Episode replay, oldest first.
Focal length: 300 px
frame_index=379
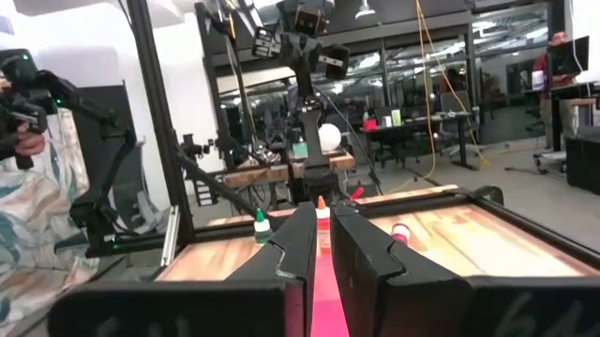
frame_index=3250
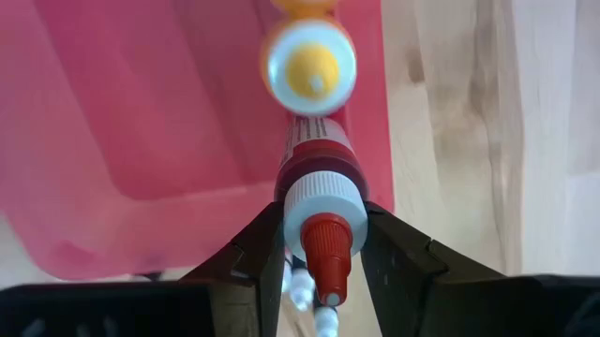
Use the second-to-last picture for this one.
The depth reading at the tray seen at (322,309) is 0.4 m.
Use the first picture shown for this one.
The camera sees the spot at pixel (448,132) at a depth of 4.9 m.
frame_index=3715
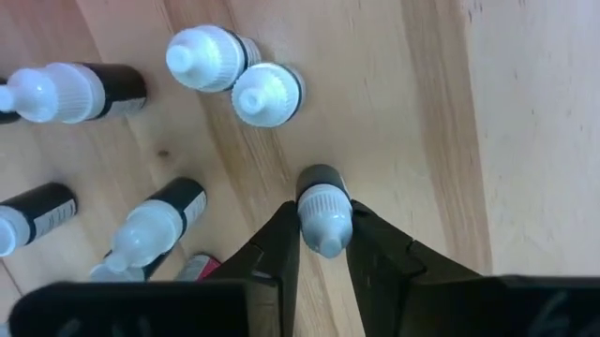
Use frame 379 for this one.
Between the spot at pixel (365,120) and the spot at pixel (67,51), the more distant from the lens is the spot at pixel (365,120).
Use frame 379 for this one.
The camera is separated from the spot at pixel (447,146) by 4.9 m.
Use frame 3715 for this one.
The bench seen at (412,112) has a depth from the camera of 0.1 m.
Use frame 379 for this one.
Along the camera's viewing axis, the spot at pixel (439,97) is 4.8 m out.
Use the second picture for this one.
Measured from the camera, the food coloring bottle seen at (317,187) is 0.1 m away.
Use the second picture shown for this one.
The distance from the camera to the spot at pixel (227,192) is 0.2 m.
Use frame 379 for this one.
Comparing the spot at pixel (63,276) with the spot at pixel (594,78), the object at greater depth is the spot at pixel (594,78).
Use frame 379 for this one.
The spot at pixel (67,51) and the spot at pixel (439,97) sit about 4.9 m from each other.
